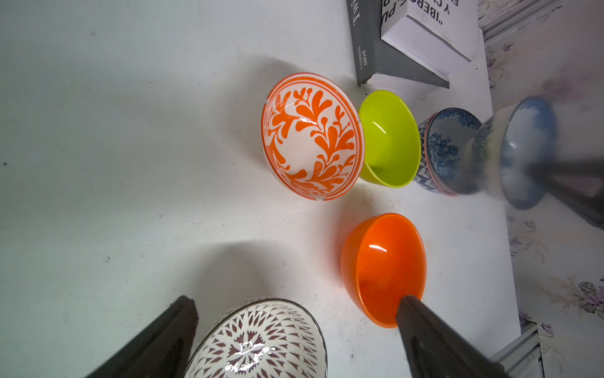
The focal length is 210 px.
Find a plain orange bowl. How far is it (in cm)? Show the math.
Location: (382, 261)
Edge pixels: (352, 231), (418, 298)
Size in the image = sqrt((418 - 352)^2 + (298 - 231)^2) = 94 px
True size ≈ 11.1 cm
Distance = focal length * true size / size in the image = 210 * 11.1 / 94 = 24.8 cm
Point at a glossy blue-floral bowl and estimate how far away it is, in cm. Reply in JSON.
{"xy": [517, 137], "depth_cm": 26.5}
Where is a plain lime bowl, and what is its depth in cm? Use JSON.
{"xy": [393, 145], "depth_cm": 29.8}
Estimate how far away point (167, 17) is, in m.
0.203
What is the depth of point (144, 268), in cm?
17.2
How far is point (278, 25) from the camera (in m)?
0.260
